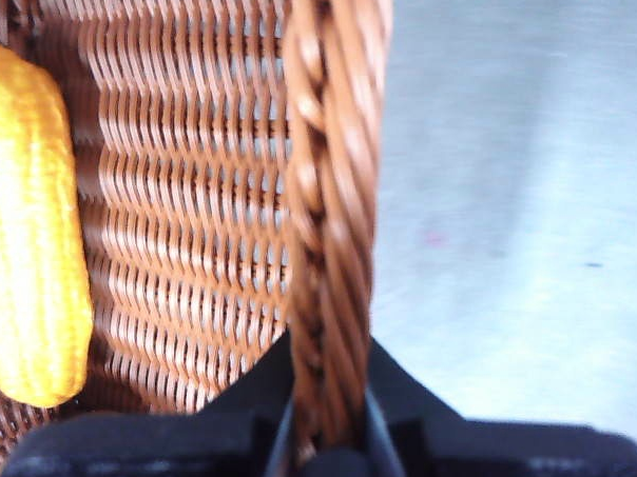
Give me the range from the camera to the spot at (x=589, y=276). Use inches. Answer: 10.8 in.
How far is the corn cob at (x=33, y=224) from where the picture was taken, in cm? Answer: 19.3 cm.
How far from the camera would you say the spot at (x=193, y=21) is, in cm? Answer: 17.2 cm.
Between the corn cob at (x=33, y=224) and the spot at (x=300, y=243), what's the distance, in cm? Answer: 15.3 cm.
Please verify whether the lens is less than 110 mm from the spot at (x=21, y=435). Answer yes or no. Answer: No.
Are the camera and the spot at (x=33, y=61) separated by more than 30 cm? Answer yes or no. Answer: No.
